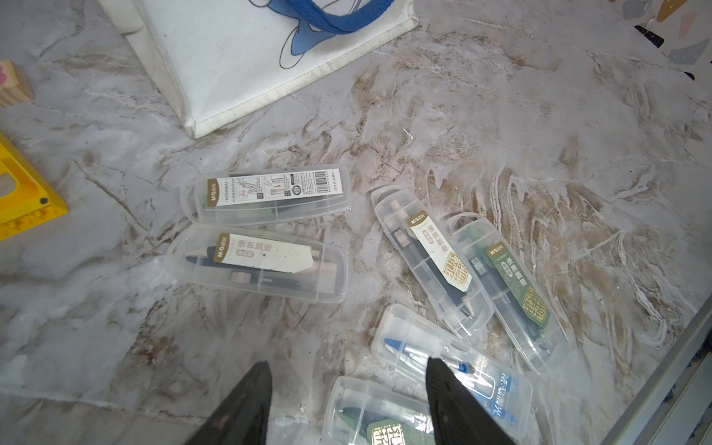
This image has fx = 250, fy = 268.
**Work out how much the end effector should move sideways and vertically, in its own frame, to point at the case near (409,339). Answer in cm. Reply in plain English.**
To line the gripper up with the case near (409,339) in its own frame, it should move 4.4 cm right and 6.9 cm down.

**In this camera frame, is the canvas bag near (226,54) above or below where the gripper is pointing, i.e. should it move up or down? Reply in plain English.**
To line up on the canvas bag, the camera view shows the gripper should go up.

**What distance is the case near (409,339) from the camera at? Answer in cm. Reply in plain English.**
Seen from the camera, the case near (409,339) lies at a depth of 19.4 cm.

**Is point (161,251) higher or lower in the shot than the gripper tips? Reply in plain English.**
Point (161,251) is higher in the shot.

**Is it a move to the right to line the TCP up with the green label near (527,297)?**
yes

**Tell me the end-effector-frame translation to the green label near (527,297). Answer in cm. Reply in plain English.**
The hand-frame displacement from the fingertips to the green label near (527,297) is 15.1 cm right, 5.6 cm down and 10.5 cm forward.

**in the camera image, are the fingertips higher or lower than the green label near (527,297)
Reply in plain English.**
The fingertips are lower in the camera image.

